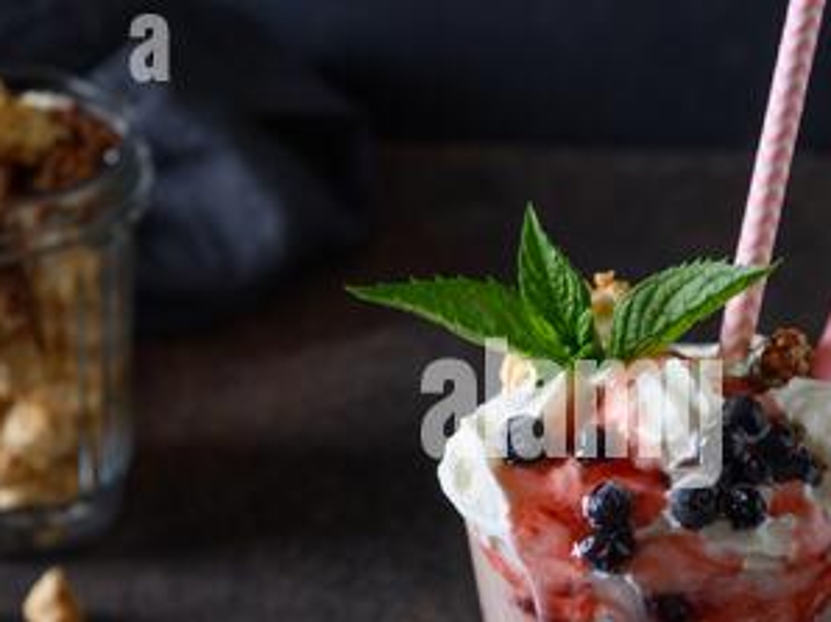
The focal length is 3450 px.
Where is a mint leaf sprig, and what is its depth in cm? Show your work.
Location: (567, 302)
Opposite edges: (355, 297), (773, 269)
Span in the image = √((773 - 355)² + (297 - 269)²) = 419 px
True span ≈ 8.1 cm
Distance from the camera = focal length · true span / span in the image = 3450 · 8.1 / 419 = 66.7 cm
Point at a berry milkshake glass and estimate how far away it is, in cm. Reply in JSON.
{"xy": [665, 550], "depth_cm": 63.8}
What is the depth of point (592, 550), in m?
0.638
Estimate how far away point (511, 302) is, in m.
0.667
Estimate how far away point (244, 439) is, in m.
0.914
